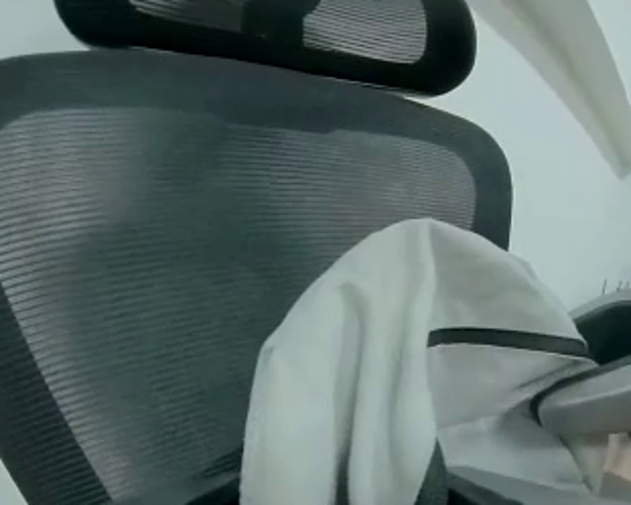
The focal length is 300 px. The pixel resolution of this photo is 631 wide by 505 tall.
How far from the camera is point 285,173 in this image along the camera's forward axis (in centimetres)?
24.8

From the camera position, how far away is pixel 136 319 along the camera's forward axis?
19.2 cm

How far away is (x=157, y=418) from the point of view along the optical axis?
7.46 inches

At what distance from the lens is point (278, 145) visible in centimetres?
24.5

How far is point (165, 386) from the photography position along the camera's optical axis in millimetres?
196

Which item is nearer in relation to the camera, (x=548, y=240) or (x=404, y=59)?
(x=404, y=59)

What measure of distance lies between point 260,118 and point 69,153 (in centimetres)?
13.5

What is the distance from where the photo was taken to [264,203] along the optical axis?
0.240 metres

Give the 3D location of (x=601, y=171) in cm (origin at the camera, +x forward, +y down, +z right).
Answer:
(119.0, -48.3, 138.5)

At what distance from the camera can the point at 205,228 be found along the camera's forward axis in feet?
0.717

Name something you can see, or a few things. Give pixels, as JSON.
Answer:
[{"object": "bag", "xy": [354, 459]}]

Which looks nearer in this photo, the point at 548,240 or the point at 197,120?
the point at 197,120

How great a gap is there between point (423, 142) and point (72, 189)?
0.306 metres

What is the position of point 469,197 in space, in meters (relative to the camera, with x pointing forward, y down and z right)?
(0.347, -0.071, 0.181)

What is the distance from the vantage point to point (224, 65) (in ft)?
0.735

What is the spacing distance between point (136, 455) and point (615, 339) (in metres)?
0.345

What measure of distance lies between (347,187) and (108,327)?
21.8cm

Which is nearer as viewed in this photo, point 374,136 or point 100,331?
point 100,331
